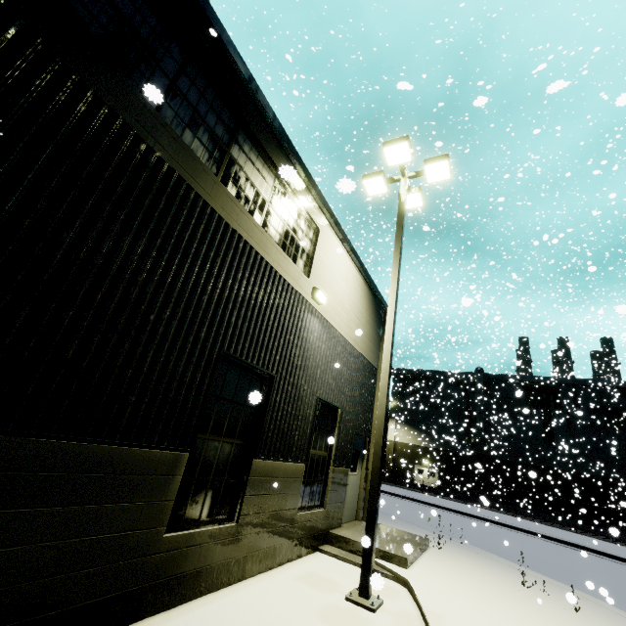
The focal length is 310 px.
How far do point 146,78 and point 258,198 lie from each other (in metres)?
2.46

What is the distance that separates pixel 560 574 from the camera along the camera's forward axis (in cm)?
1051

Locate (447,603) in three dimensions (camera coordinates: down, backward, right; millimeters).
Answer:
(5226, -5641, 2424)

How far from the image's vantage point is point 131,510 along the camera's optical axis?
3674 mm

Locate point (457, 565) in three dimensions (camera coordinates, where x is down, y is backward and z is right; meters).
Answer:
(6.51, -8.06, 3.72)

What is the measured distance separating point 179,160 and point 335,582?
777cm

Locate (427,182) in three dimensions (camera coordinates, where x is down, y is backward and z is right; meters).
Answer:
(-3.79, -9.09, 3.34)

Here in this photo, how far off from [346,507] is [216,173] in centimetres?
956

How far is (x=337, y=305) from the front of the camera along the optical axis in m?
8.95

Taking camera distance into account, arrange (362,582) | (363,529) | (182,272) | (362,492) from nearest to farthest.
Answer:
1. (182,272)
2. (362,582)
3. (363,529)
4. (362,492)

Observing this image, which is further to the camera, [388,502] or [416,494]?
[416,494]

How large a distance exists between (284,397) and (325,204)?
491 cm

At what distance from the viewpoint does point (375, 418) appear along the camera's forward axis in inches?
445

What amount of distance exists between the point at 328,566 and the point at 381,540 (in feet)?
7.16

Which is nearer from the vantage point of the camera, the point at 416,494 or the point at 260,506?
the point at 260,506

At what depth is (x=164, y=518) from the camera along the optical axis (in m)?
4.04

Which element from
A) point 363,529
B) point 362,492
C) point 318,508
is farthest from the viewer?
point 362,492

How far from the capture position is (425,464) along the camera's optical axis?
42812 millimetres

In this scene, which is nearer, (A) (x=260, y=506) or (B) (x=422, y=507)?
(A) (x=260, y=506)

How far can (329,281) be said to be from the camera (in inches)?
334

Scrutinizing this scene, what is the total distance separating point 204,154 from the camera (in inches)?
196

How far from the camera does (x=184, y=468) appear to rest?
4320 millimetres

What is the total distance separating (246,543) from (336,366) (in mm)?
3894
